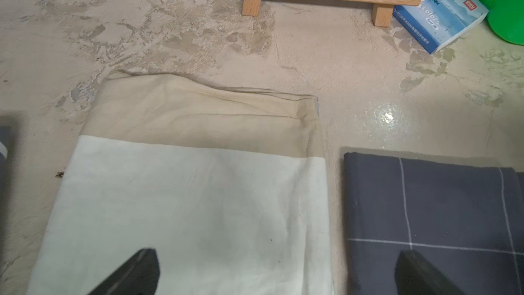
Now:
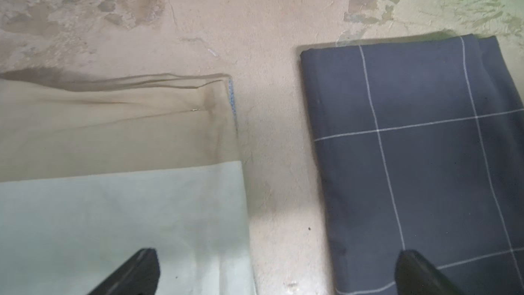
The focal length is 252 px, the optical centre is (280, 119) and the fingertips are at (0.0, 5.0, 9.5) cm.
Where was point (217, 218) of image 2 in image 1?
[306, 198]
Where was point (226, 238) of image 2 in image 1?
[312, 216]
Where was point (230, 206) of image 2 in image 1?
[316, 190]
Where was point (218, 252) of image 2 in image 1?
[306, 226]
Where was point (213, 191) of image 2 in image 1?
[303, 177]
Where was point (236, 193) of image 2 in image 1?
[321, 182]
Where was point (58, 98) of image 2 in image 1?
[202, 92]
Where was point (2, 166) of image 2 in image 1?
[155, 133]
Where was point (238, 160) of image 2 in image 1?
[323, 158]
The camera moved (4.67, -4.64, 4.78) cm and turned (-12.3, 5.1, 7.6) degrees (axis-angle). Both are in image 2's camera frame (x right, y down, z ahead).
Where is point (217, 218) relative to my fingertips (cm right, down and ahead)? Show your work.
In image 1: (306, 198)
Lens distortion: small
Corrected for the turn = (306, 198) rotated by (12.3, -5.1, -7.6) degrees = (289, 139)
Shift in y = 139 - 218 = -79 px
Pixels from centre = 139 - 119 = 20 px
Depth = (focal length * move down - pixels from centre * move ahead) / shift = (252 * (-4.64) - 20 * 4.78) / (-79) = (-1169.28 - 95.6) / (-79) = -1264.88 / (-79) = 16.0 cm
Right of the camera: about -4.0 cm
Down from the camera: about 5.9 cm
Offset = (right, down, depth) - fingertips = (-4.0, 5.9, 16.0) - (0.0, 5.0, 9.5) = (-4.0, 0.9, 6.5) cm
Would the fingertips close on that exact spot? no
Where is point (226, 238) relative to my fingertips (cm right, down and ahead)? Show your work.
In image 1: (312, 216)
Lens distortion: small
Corrected for the turn = (312, 216) rotated by (12.3, -5.1, -7.6) degrees = (297, 154)
Shift in y = 154 - 238 = -84 px
Pixels from centre = 154 - 119 = 35 px
Depth = (focal length * move down - pixels from centre * move ahead) / shift = (252 * (-4.64) - 35 * 4.78) / (-84) = (-1169.28 - 167.3) / (-84) = -1336.58 / (-84) = 15.9 cm
Right of the camera: about -3.4 cm
Down from the camera: about 7.1 cm
Offset = (right, down, depth) - fingertips = (-3.4, 7.1, 15.9) - (0.0, 5.0, 9.5) = (-3.4, 2.1, 6.4) cm
Would the fingertips close on that exact spot? no
